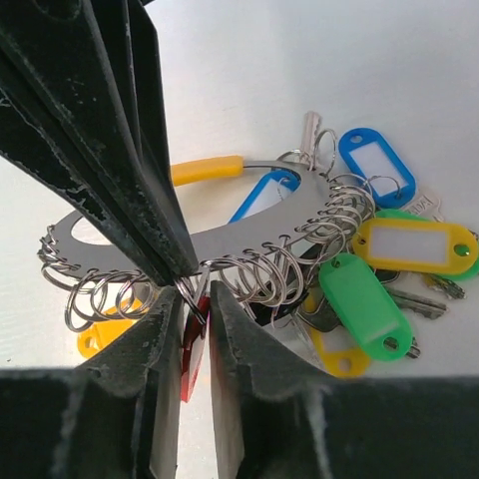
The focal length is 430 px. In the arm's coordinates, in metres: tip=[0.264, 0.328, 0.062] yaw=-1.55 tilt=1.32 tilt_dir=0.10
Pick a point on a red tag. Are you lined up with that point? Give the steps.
Red tag: at (193, 326)
Going straight down, the gripper lands at: (196, 289)
Gap right in the picture ≈ 0.001 m
Gap up in the picture ≈ -0.015 m
Picture right, in the arm's axes = (cos(yaw), sin(yaw)) = (cos(-1.55), sin(-1.55)) = (0.021, -1.000)
Picture up, in the arm's axes = (-sin(yaw), cos(yaw)) = (1.000, 0.021)
Move = gap right × picture right + gap up × picture up = 0.001 × (0.021, -1.000) + (-0.015) × (1.000, 0.021) = (-0.015, -0.001) m
New position = tip + move = (0.264, 0.328) + (-0.015, -0.001) = (0.249, 0.327) m
Distance to move = √((-0.015)² + (-0.001)²) = 0.015 m
Lined up (within 0.02 m)? 0.015 < 0.02, so yes
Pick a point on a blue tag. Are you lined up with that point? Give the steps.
Blue tag: at (369, 157)
Going straight down, the gripper lands at: (196, 289)
Gap right in the picture ≈ 0.071 m
Gap up in the picture ≈ 0.077 m
Picture right, in the arm's axes = (cos(yaw), sin(yaw)) = (cos(-1.55), sin(-1.55)) = (0.021, -1.000)
Picture up, in the arm's axes = (-sin(yaw), cos(yaw)) = (1.000, 0.021)
Move = gap right × picture right + gap up × picture up = 0.071 × (0.021, -1.000) + 0.077 × (1.000, 0.021) = (0.078, -0.069) m
New position = tip + move = (0.264, 0.328) + (0.078, -0.069) = (0.342, 0.259) m
Distance to move = √(0.078² + (-0.069)²) = 0.104 m
Lined up (within 0.02 m)? 0.104 ≥ 0.02, so no
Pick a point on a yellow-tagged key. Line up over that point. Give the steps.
Yellow-tagged key: at (404, 244)
Going straight down, the gripper lands at: (196, 289)
Gap right in the picture ≈ 0.077 m
Gap up in the picture ≈ 0.025 m
Picture right, in the arm's axes = (cos(yaw), sin(yaw)) = (cos(-1.55), sin(-1.55)) = (0.021, -1.000)
Picture up, in the arm's axes = (-sin(yaw), cos(yaw)) = (1.000, 0.021)
Move = gap right × picture right + gap up × picture up = 0.077 × (0.021, -1.000) + 0.025 × (1.000, 0.021) = (0.027, -0.076) m
New position = tip + move = (0.264, 0.328) + (0.027, -0.076) = (0.291, 0.252) m
Distance to move = √(0.027² + (-0.076)²) = 0.081 m
Lined up to begin with (within 0.02 m)? 0.081 ≥ 0.02, so no
